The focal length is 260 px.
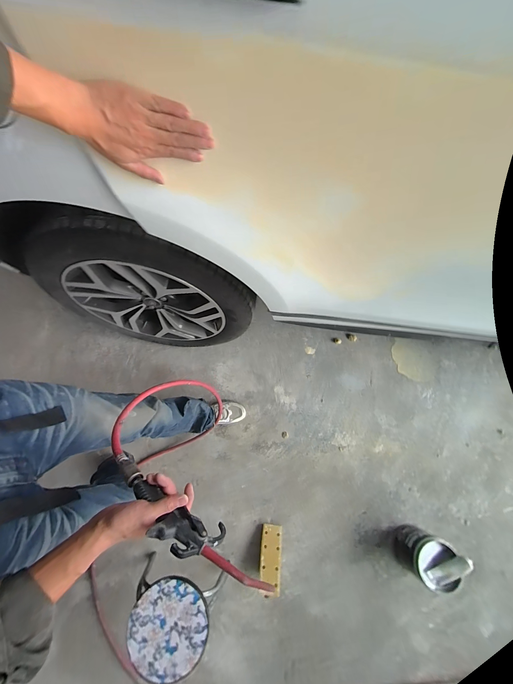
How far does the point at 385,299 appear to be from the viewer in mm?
674

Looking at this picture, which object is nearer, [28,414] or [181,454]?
[28,414]

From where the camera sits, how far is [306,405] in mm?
1176

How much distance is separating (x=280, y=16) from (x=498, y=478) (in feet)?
4.772

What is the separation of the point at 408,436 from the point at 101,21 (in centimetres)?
135.9

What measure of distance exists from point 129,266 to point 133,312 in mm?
323

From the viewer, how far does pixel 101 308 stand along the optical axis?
985 millimetres

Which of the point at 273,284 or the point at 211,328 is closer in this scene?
the point at 273,284

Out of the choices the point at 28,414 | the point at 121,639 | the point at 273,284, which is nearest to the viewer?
the point at 28,414

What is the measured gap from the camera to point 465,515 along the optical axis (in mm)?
972

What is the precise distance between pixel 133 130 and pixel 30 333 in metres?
1.353

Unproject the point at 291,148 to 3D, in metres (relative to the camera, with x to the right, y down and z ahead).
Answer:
(0.053, -0.295, 0.401)

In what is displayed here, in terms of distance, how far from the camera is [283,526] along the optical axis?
1.016 meters

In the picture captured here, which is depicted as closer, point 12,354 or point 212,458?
point 212,458

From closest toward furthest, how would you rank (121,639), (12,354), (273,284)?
(273,284) < (121,639) < (12,354)

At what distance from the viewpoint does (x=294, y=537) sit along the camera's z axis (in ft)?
3.288

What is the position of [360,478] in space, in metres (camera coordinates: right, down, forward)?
(0.422, 0.555, 1.066)

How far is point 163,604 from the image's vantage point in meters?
0.764

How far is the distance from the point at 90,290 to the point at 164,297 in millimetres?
226

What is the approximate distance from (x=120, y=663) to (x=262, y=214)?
4.418ft

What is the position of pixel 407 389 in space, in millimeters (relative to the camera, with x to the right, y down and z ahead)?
(677, 212, 1177)

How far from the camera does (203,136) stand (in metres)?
0.380

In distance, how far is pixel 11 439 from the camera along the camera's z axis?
432mm
